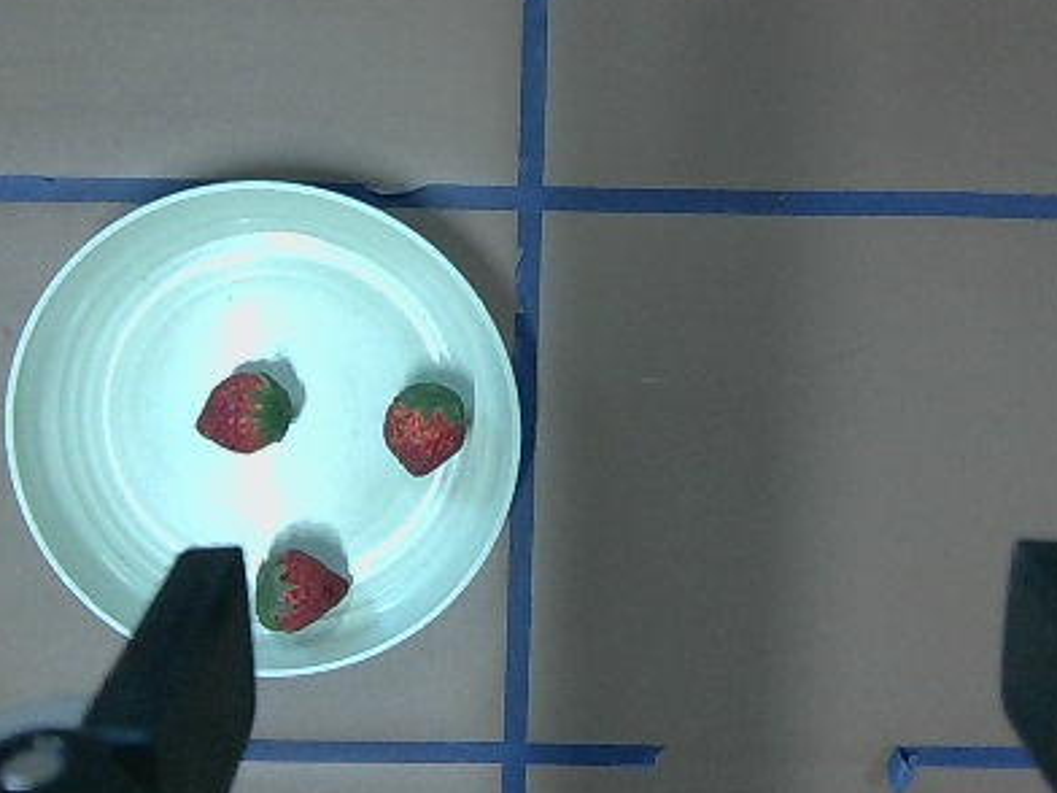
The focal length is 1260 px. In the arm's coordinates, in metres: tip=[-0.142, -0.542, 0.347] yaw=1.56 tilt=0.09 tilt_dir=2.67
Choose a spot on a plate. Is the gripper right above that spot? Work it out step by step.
Plate: pixel (111, 422)
Spot straight below the gripper: (550, 265)
Gap right in the picture: about -0.175 m
Gap up in the picture: about -0.058 m
Picture right, in the arm's axes = (cos(yaw), sin(yaw)) = (cos(1.56), sin(1.56)) = (0.011, 1.000)
Picture up, in the arm's axes = (-sin(yaw), cos(yaw)) = (-1.000, 0.011)
Move = gap right * picture right + gap up * picture up = -0.175 * (0.011, 1.000) + (-0.058) * (-1.000, 0.011) = (0.056, -0.176) m
Target = tip + move = (-0.142, -0.542) + (0.056, -0.176) = (-0.086, -0.718) m
Length of the move = sqrt(0.056^2 + (-0.176)^2) = 0.185 m
Lined up (within 0.02 m)? 0.185 >= 0.02, so no
